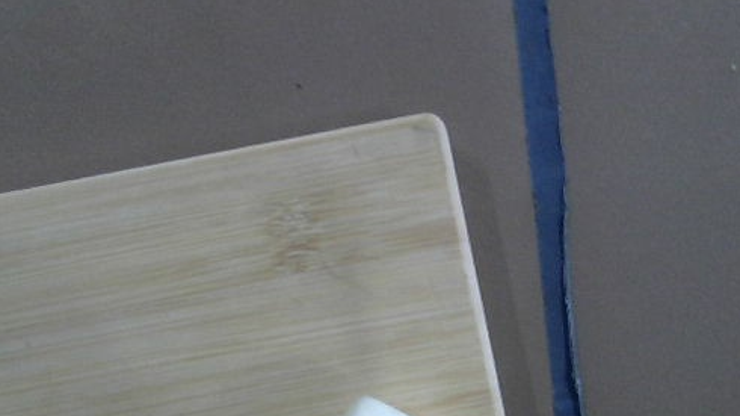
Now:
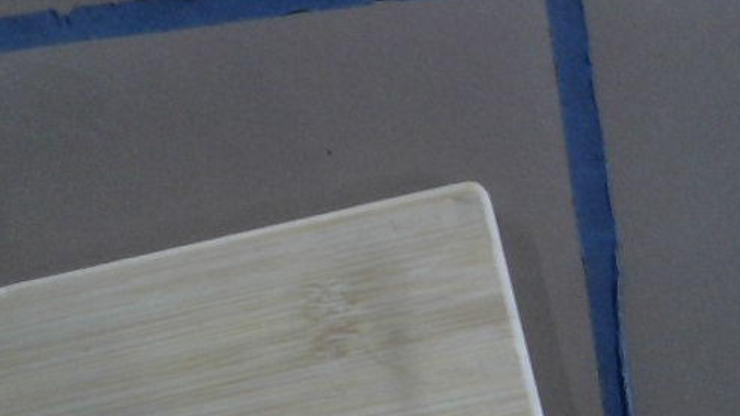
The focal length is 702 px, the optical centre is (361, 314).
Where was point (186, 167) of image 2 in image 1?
[161, 94]
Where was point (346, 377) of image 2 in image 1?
[304, 290]
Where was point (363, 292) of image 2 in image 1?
[323, 212]
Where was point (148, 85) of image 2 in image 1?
[128, 16]
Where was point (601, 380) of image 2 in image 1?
[546, 307]
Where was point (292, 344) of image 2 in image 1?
[254, 258]
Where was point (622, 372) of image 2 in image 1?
[566, 300]
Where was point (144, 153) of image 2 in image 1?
[121, 80]
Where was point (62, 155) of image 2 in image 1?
[43, 79]
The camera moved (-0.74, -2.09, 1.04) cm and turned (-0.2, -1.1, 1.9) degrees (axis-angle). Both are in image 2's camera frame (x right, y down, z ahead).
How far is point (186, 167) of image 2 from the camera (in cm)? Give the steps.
In image 1: (161, 94)
Lens distortion: small
With the camera's turn undone = (161, 94) rotated by (0.2, 1.1, -1.9) degrees = (168, 99)
Disparity in y = 99 - 167 = -68 px
Pixels from centre = 99 - 314 = -215 px
Depth = (focal length · move down - pixels from centre · move ahead) / disparity = (702 · (-2.09) - (-215) · 1.04) / (-68) = (-1467.18 - (-223.6)) / (-68) = -1243.58 / (-68) = 18.3 cm
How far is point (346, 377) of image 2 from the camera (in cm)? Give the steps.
In image 1: (304, 290)
Lens distortion: small
With the camera's turn undone = (304, 290) rotated by (0.2, 1.1, -1.9) degrees = (317, 289)
Disparity in y = 289 - 377 = -88 px
Pixels from centre = 289 - 314 = -25 px
Depth = (focal length · move down - pixels from centre · move ahead) / disparity = (702 · (-2.09) - (-25) · 1.04) / (-88) = (-1467.18 - (-26)) / (-88) = -1441.18 / (-88) = 16.4 cm
